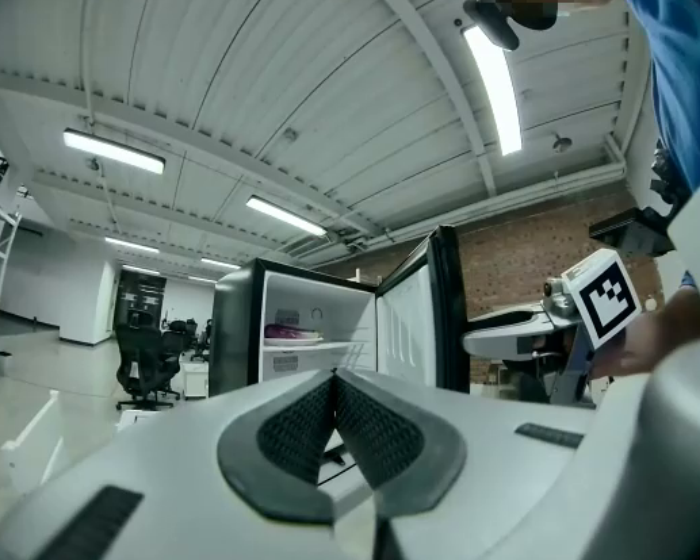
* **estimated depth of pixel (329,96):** 1.34 m.
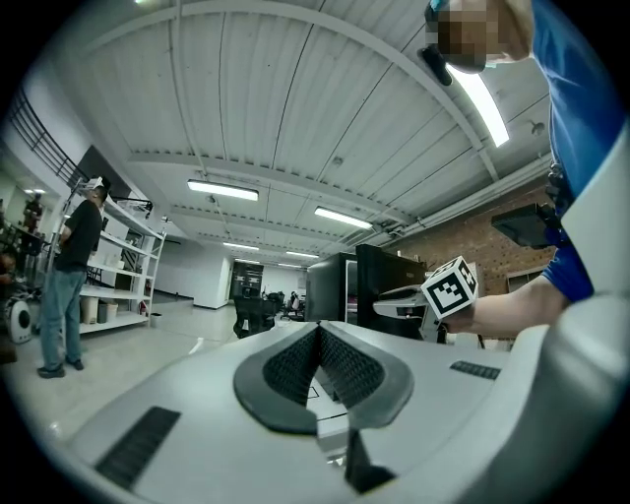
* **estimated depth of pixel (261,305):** 2.19 m.
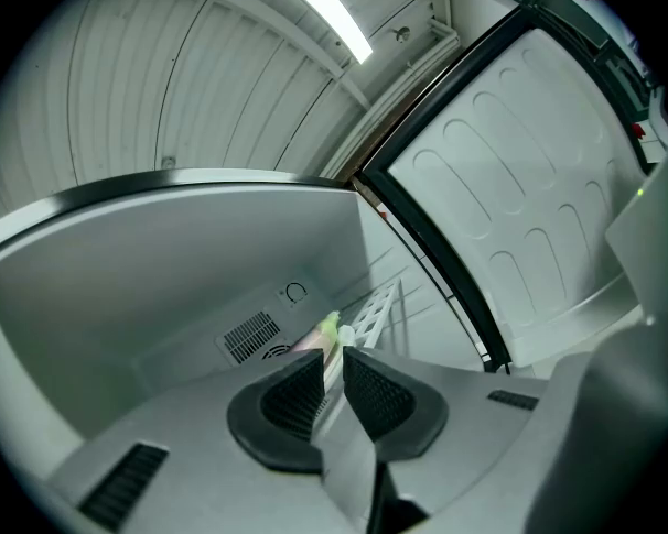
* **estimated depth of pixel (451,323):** 0.25 m.
